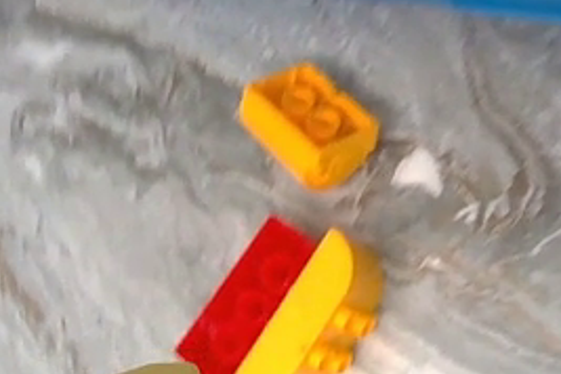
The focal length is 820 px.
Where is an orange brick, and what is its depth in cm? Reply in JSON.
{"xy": [309, 125], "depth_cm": 32.0}
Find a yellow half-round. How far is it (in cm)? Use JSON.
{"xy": [314, 316], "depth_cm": 28.6}
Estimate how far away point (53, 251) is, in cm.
37.7
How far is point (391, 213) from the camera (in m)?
0.32
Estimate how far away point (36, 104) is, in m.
0.42
